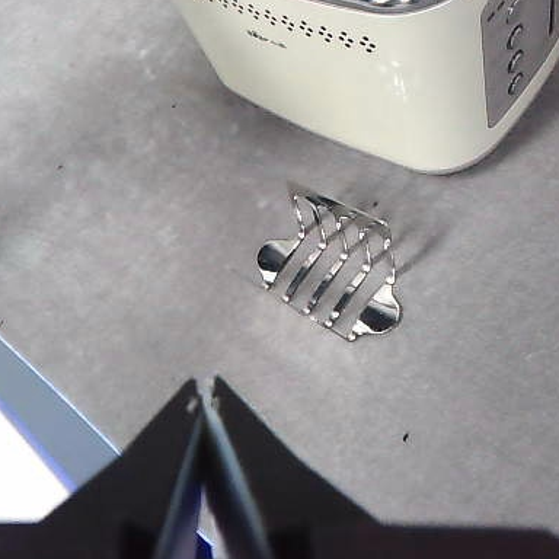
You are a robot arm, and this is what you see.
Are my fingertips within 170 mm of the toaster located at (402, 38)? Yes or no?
no
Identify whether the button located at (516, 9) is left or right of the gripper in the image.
right
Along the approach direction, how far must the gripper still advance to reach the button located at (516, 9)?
~267 mm
